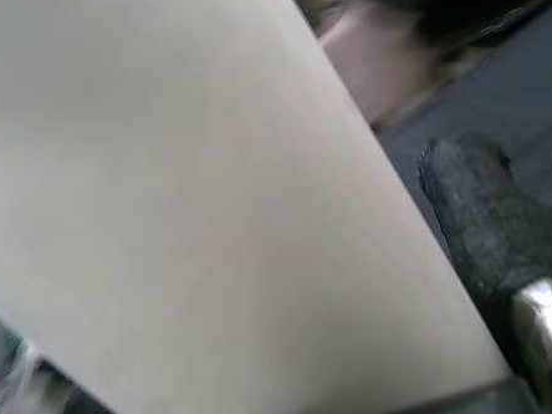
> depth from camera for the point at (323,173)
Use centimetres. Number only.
6.0
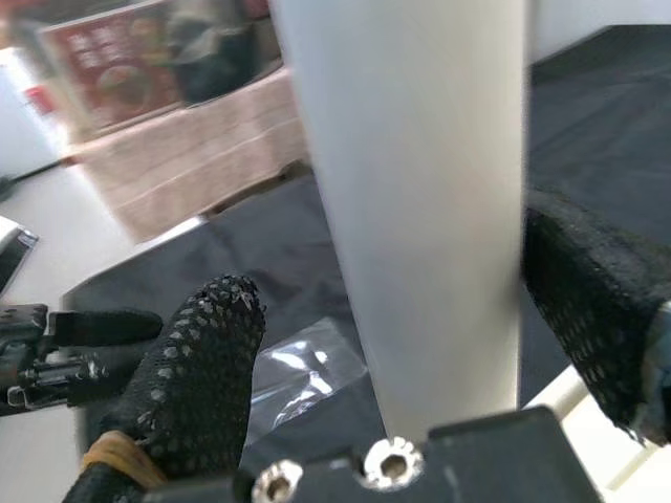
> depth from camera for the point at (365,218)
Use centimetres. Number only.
7.0
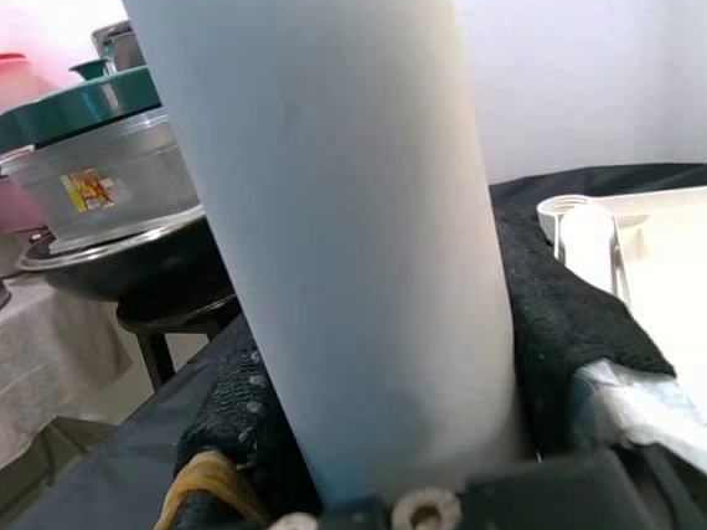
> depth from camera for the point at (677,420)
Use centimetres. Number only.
6.3
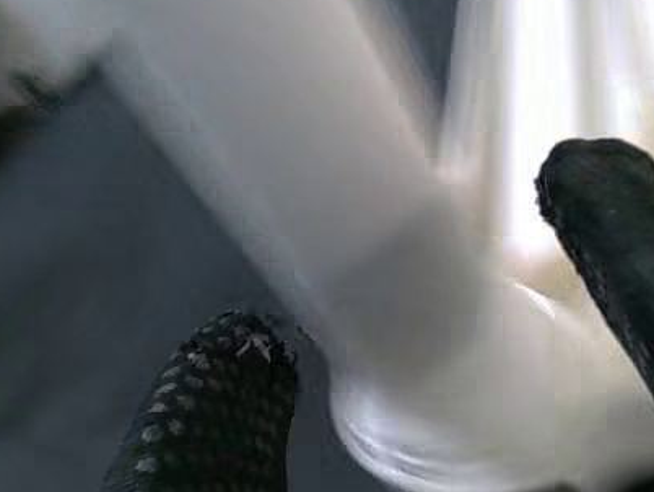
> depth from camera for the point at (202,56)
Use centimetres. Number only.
8.5
